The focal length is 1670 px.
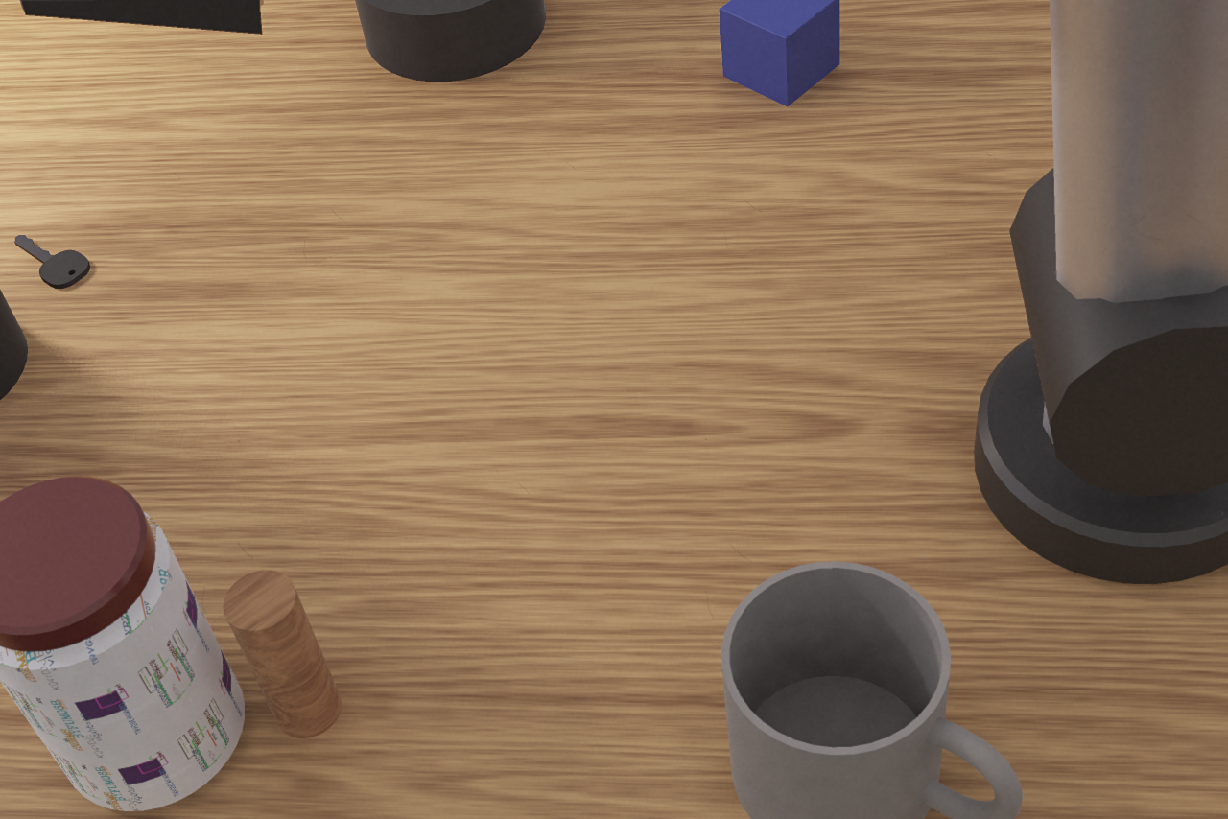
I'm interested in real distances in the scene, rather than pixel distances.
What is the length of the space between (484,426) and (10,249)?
0.319 m

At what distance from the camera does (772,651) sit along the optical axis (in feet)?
2.213

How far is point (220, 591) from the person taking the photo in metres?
0.767

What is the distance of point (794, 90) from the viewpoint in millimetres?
952

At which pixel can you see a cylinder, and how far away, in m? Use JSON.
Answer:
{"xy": [283, 652], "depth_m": 0.664}

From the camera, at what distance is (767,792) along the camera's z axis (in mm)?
632

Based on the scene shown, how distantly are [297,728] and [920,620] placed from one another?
266 millimetres

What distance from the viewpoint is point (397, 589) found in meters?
0.758

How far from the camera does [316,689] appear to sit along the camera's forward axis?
69.2 cm

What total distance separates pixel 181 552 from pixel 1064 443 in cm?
40.5

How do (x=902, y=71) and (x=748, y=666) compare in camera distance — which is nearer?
(x=748, y=666)

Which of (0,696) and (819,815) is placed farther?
(0,696)

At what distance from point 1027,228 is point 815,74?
0.289 m

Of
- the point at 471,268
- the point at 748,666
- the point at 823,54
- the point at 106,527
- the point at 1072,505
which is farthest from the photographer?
the point at 823,54

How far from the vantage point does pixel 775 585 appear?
0.642 metres

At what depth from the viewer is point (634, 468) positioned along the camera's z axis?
791mm

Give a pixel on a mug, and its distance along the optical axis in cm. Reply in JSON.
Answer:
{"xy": [847, 690], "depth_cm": 69.6}

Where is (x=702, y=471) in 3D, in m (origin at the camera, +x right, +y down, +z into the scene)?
(0.042, 0.029, 0.786)

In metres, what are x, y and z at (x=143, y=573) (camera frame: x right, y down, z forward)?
(-0.174, 0.060, 0.617)
